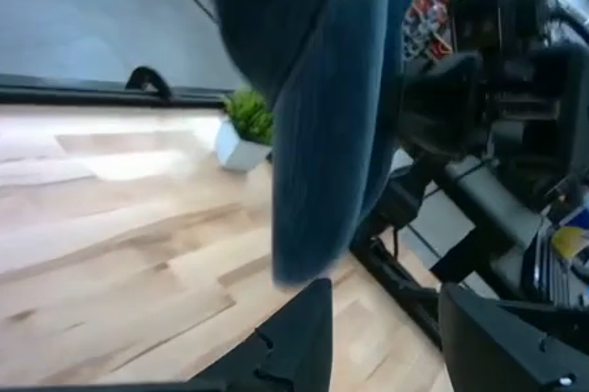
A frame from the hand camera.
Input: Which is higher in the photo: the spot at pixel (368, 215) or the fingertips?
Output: the spot at pixel (368, 215)
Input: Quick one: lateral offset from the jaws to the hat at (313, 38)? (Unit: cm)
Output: 2.2 cm to the left
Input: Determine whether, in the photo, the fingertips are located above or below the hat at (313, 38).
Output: below
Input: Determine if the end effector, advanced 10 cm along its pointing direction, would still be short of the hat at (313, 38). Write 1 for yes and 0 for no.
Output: 0
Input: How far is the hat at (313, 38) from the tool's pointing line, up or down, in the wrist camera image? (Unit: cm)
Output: 6.5 cm up
